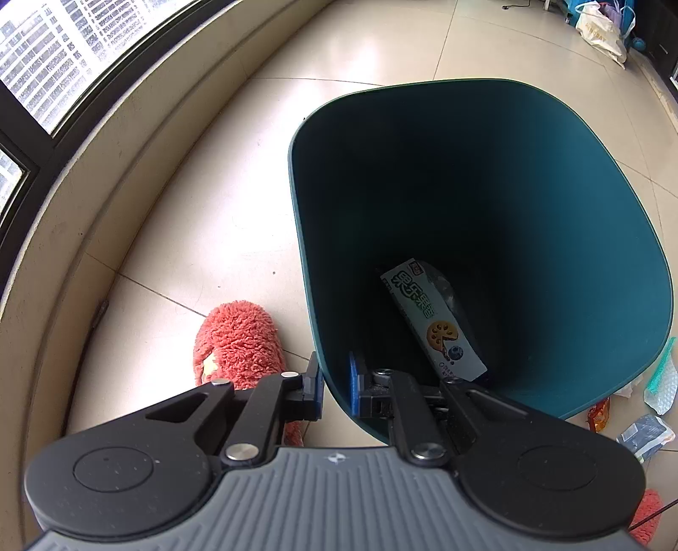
> how about the spot at (181, 491), is it farther than 0.069 metres from the camera
Return JSON.
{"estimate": false}
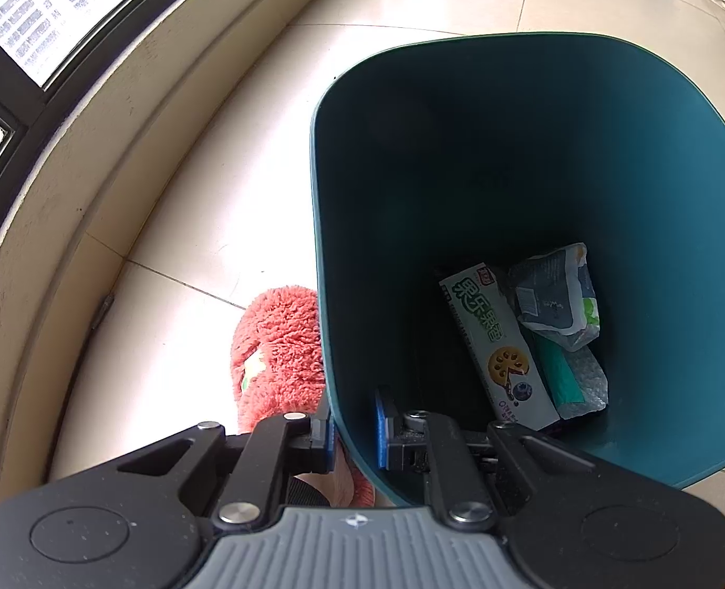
> how about the spot at (293, 336), is it farther than 0.5 metres from the camera
Return JSON.
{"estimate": false}
